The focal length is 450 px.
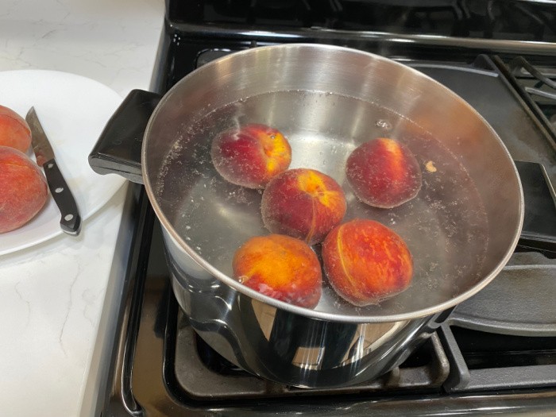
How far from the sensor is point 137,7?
78cm

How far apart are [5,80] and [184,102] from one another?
297 mm

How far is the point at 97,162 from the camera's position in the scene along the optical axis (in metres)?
0.42

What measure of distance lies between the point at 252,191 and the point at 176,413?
0.23m

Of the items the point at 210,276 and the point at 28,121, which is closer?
the point at 210,276

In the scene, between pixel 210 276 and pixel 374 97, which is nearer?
pixel 210 276

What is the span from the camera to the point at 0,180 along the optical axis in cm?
45

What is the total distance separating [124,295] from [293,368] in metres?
0.19

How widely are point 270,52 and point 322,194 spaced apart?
200 millimetres

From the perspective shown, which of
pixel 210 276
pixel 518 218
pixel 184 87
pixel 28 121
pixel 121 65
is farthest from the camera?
pixel 121 65

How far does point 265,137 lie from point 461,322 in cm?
29

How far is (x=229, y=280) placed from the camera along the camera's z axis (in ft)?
1.01

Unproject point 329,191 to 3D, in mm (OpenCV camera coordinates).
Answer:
(53, -17, 466)

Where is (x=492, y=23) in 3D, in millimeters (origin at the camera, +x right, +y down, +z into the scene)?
(366, -315, 772)

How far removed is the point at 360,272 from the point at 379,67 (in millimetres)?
282

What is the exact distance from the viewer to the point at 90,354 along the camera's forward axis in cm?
40

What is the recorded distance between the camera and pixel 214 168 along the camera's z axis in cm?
52

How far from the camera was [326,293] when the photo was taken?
16.5 inches

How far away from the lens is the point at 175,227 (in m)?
0.46

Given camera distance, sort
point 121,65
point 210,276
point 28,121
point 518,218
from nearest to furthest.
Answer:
point 210,276
point 518,218
point 28,121
point 121,65

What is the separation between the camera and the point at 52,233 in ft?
1.52

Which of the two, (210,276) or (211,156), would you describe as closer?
(210,276)

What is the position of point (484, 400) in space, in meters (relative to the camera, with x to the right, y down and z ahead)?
(0.20, 0.19, 0.44)
